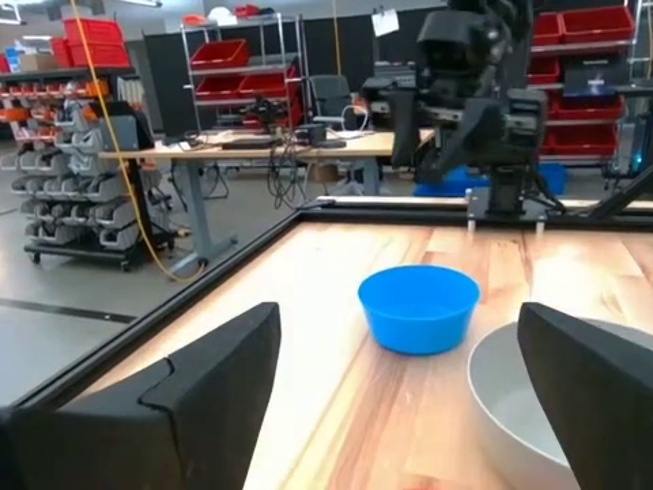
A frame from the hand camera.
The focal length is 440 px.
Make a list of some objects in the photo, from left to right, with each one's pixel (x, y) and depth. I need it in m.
1. cardboard box: [38, 61]; 2.543 m
2. red plastic bin: [60, 48]; 2.470 m
3. red plastic bin: [102, 55]; 2.449 m
4. red plastic bin: [105, 31]; 2.465 m
5. red plastic bin: [211, 87]; 4.850 m
6. red plastic bin: [215, 55]; 4.710 m
7. red plastic bin: [272, 85]; 4.618 m
8. blue bowl: [408, 309]; 0.484 m
9. red plastic bin: [566, 108]; 3.654 m
10. red plastic bin: [582, 139]; 3.685 m
11. red plastic bin: [608, 23]; 3.453 m

